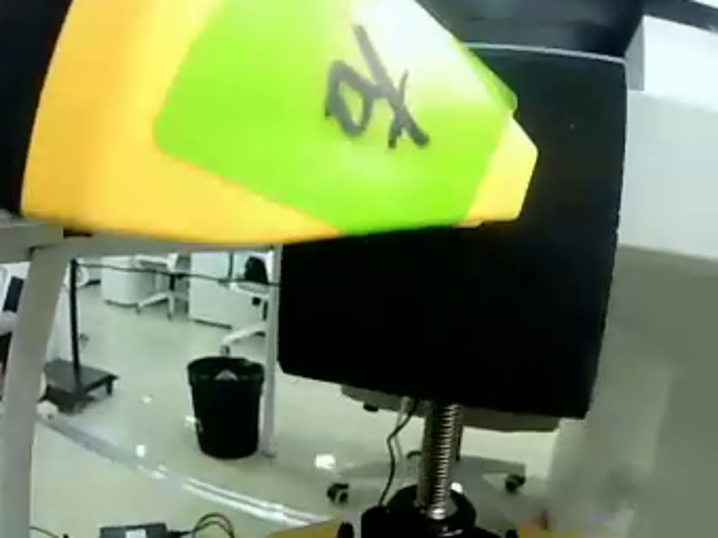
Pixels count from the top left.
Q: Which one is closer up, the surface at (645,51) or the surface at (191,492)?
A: the surface at (191,492)
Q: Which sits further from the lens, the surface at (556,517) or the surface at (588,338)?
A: the surface at (556,517)
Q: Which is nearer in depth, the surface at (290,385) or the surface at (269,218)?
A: the surface at (269,218)
